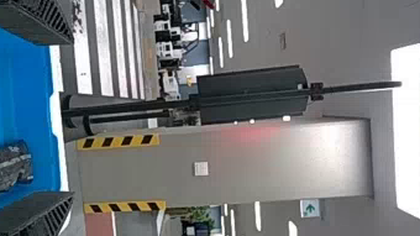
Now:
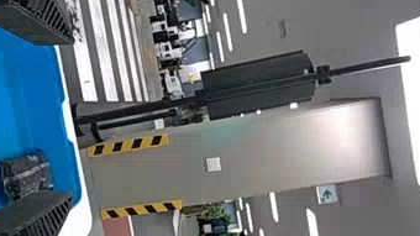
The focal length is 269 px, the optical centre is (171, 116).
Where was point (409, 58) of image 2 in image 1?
[400, 84]
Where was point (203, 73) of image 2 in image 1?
[199, 78]
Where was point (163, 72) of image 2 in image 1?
[162, 71]
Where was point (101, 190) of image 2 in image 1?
[87, 184]
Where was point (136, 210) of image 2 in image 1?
[120, 207]
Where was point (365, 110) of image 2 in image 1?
[354, 130]
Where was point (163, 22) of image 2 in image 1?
[167, 22]
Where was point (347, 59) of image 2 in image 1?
[342, 78]
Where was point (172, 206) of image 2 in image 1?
[156, 207]
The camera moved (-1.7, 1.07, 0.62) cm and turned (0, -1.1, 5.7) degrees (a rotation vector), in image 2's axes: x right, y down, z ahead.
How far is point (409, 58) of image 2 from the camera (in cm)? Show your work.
In image 1: (400, 84)
Lens distortion: small
Corrected for the turn = (400, 84) rotated by (0, 1.1, -5.7) degrees = (405, 60)
Disparity in x = 405 - 409 = -4 px, too small to triangulate
Estimated depth ≈ 160.3 cm
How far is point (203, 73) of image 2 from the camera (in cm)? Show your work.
In image 1: (199, 78)
Lens distortion: small
Corrected for the turn = (199, 78) rotated by (0, 1.1, -5.7) degrees = (200, 75)
Disparity in x = 200 - 203 = -3 px, too small to triangulate
Estimated depth ≈ 182.7 cm
